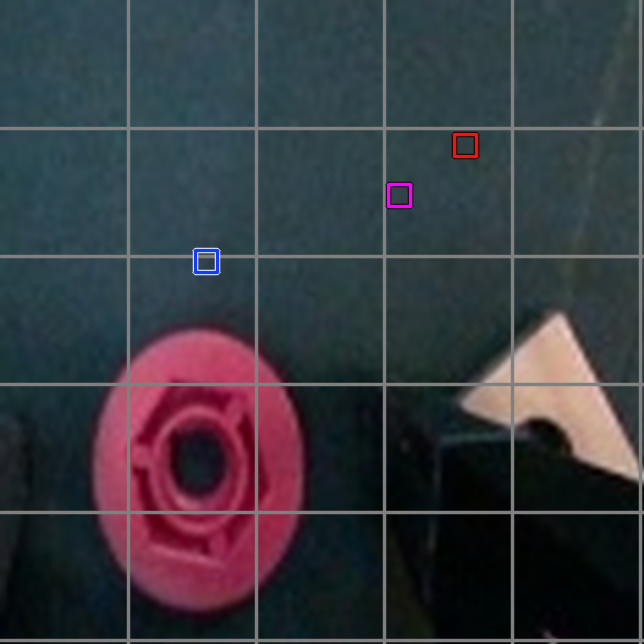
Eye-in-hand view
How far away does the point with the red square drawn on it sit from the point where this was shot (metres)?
0.13 metres.
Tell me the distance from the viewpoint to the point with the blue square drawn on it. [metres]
0.13 metres.
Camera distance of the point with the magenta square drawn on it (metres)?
0.13 metres.
